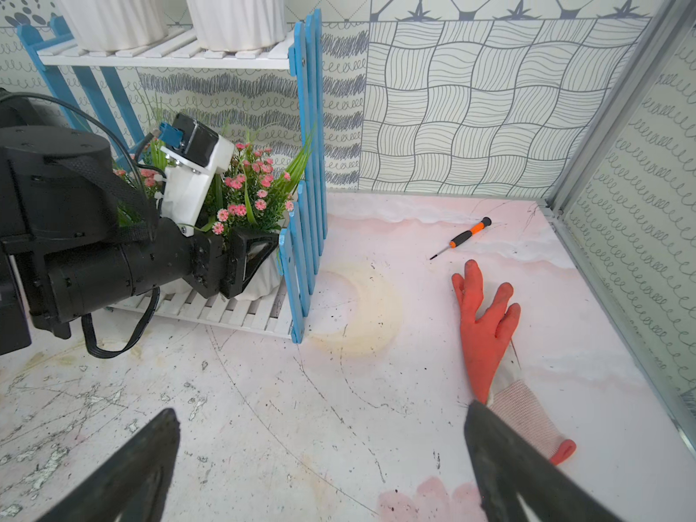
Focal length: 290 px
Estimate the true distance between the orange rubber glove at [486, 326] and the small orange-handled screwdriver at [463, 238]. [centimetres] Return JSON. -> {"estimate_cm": 17.4}
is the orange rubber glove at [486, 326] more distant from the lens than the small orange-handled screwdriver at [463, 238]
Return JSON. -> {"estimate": false}
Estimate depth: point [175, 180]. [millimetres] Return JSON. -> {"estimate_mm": 246}
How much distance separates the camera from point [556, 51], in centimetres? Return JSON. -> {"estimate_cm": 47.2}
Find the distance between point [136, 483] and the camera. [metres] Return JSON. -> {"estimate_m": 0.072}
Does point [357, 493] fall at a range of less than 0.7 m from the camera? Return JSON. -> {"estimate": true}
